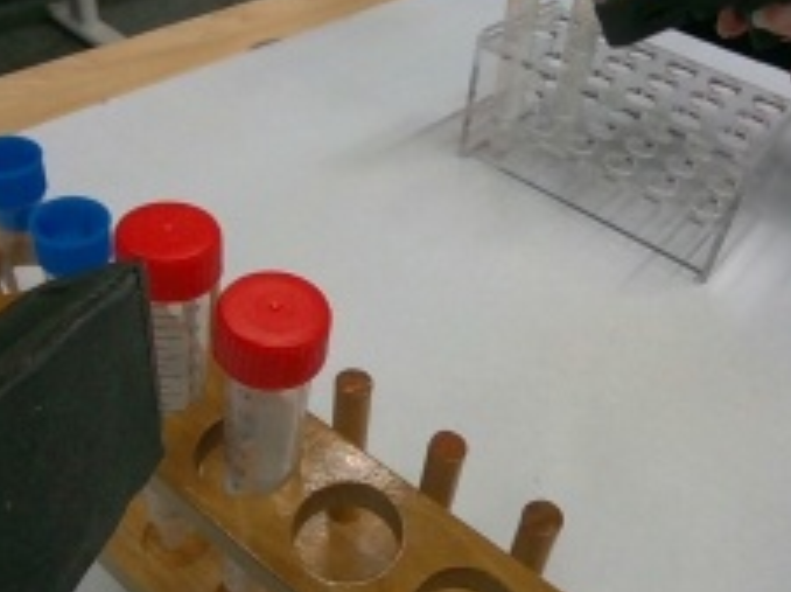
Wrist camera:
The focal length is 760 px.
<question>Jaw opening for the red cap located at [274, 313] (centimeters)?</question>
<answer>2.0 cm</answer>
